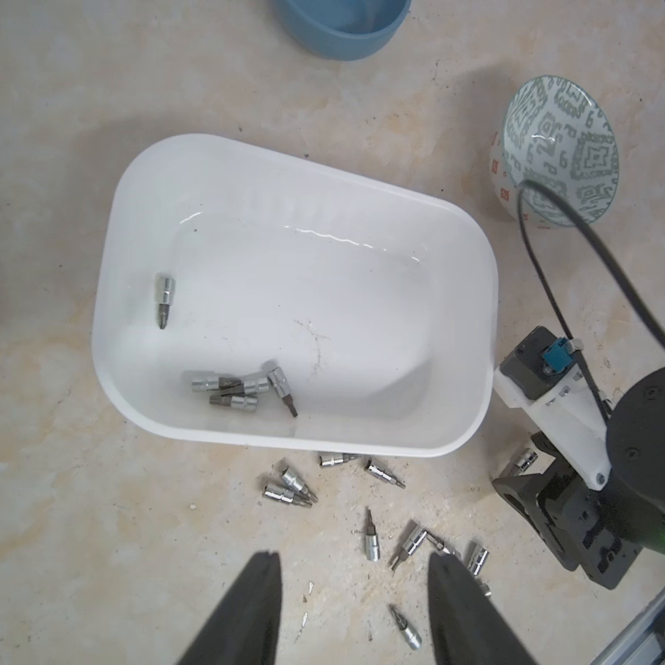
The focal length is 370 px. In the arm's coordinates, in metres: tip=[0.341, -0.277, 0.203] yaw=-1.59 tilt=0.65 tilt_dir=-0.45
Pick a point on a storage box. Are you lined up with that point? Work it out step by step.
Storage box: at (316, 288)
Where the gripper would land if it went straight down: (263, 447)
Offset right in the picture ~ 0.040 m
Offset up in the picture ~ 0.113 m
Picture right, in the arm's axes = (cos(yaw), sin(yaw)) = (cos(-1.59), sin(-1.59)) = (-0.019, -1.000)
Picture up, in the arm's axes = (-sin(yaw), cos(yaw)) = (1.000, -0.019)
Move = offset right * picture right + offset up * picture up = 0.040 * (-0.019, -1.000) + 0.113 * (1.000, -0.019) = (0.112, -0.042) m
Goal = tip + move = (0.341, -0.277) + (0.112, -0.042) = (0.453, -0.319) m
Distance to move = sqrt(0.112**2 + (-0.042)**2) = 0.120 m
Lined up (within 0.02 m)? 0.120 >= 0.02, so no
